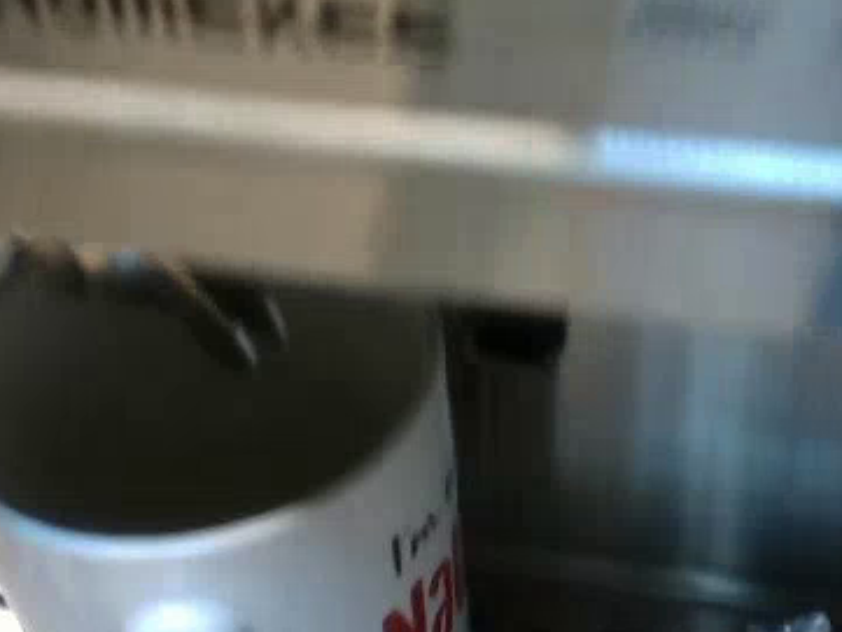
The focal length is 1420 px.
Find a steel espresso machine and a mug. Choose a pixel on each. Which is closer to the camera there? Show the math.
Steel espresso machine: pixel (775, 162), depth ~ 10.6 cm
Mug: pixel (180, 507), depth ~ 21.4 cm
Compare the depths: 10.6 < 21.4
Closer to the camera: steel espresso machine
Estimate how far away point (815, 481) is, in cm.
27.8
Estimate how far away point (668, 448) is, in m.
0.280
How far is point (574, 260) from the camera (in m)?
0.117
